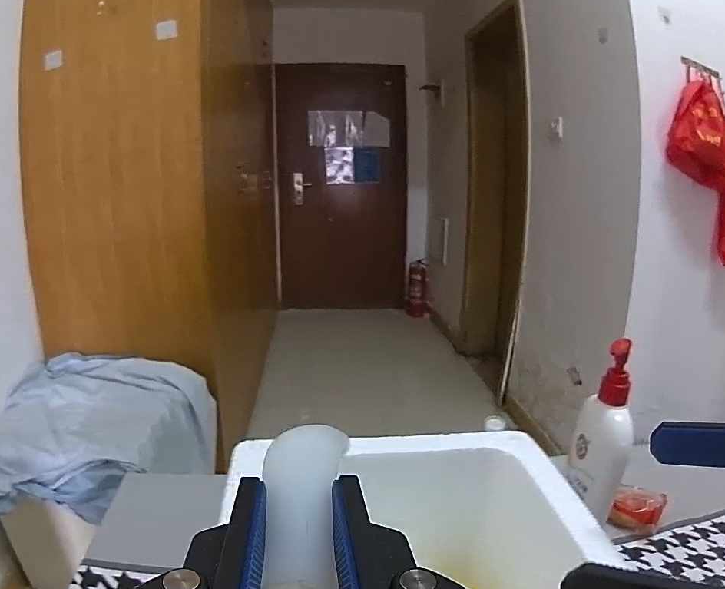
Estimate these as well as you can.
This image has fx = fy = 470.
The camera depth at the spot at column 444, row 39 is 3.02 m.
Of the spot at column 564, row 563 and the spot at column 187, row 340, the one sitting further away is the spot at column 187, row 340.
The 3D distance between the spot at column 261, row 245 and the spot at column 564, row 563 comes to 2.55 m.
Looking through the camera, the spot at column 382, row 122 is about 3.65 m away.
The vector from the spot at column 172, row 554 to the spot at column 382, row 122 has a length of 3.69 m.
The camera sees the spot at column 299, row 40 at a depth of 3.43 m.
